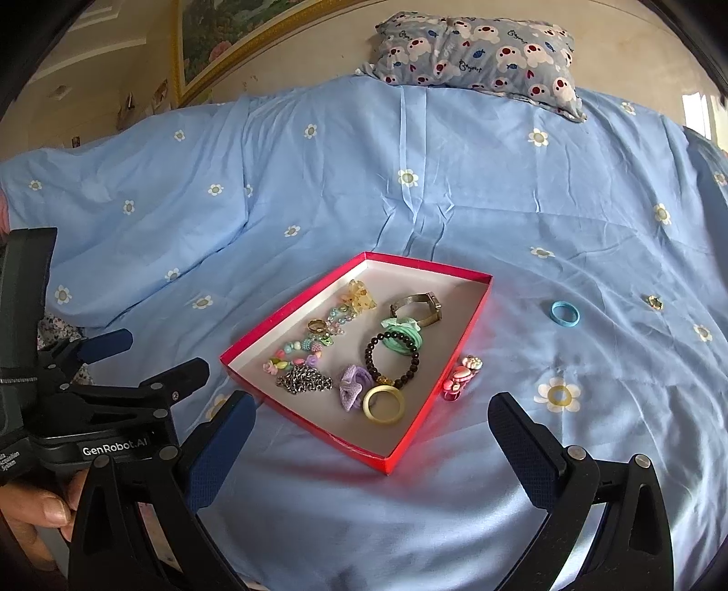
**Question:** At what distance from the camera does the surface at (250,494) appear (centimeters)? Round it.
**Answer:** Roughly 16 cm

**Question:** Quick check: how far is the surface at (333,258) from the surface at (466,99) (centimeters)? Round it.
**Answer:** Roughly 50 cm

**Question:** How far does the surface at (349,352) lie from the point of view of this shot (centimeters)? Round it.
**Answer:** Roughly 30 cm

